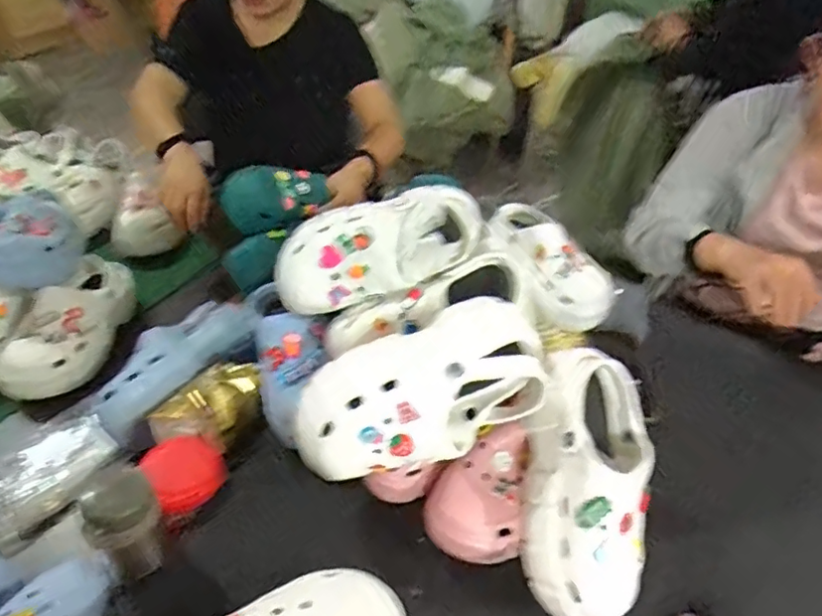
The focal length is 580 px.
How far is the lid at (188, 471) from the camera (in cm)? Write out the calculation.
Endpoints: (153, 489), (222, 454)
Real size ≈ 8.8 cm
Size in pixels = √((222 - 153)² + (489 - 454)²) = 77 px
Depth = focal length × real size / size in pixels = 580 × 8.8 / 77 = 66.3 cm
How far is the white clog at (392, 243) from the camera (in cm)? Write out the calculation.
Endpoints: (274, 279), (484, 220)
Real size ≈ 26.2 cm
Size in pixels = √((484 - 274)² + (279 - 220)²) = 218 px
Depth = focal length × real size / size in pixels = 580 × 26.2 / 218 = 69.7 cm
